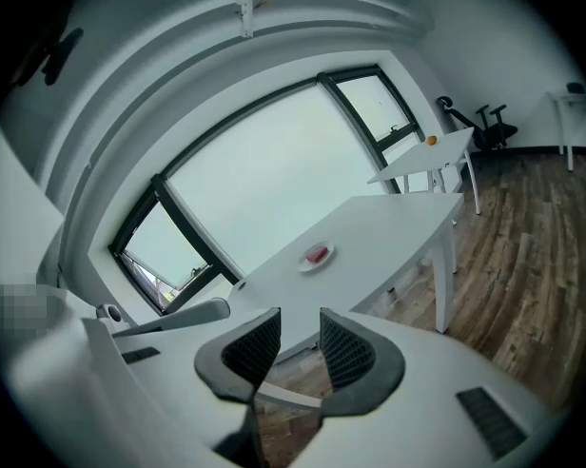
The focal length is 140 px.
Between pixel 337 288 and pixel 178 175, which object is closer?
pixel 337 288

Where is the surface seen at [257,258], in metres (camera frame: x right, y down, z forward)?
(-0.291, 0.197, 1.147)

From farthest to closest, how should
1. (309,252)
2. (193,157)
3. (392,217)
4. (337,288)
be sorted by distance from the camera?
(193,157), (309,252), (392,217), (337,288)

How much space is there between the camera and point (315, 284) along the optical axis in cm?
34.7

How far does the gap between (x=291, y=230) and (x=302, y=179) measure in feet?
1.36

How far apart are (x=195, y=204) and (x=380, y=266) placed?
1235 millimetres

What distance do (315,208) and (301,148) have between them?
1.628 ft

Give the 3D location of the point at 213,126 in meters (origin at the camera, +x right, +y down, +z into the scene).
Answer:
(-0.602, -0.811, 0.864)

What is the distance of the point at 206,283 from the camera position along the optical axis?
105.2cm

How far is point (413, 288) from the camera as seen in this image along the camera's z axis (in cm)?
77.9

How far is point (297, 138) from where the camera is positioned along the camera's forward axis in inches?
40.44

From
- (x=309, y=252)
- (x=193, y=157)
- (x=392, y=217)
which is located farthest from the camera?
(x=193, y=157)

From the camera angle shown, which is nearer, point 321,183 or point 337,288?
point 337,288

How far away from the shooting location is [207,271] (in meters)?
1.03

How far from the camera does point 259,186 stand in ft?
3.46

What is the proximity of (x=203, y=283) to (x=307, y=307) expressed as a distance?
111.1 centimetres

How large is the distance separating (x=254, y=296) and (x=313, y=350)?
79.6 centimetres

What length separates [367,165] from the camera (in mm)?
1147

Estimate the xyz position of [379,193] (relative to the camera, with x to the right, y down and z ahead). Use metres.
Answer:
(0.811, -0.387, 1.209)

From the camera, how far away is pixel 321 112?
100.8cm

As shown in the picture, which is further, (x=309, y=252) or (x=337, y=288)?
(x=309, y=252)

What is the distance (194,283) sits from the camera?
3.420 feet

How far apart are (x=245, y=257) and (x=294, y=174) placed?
762 mm
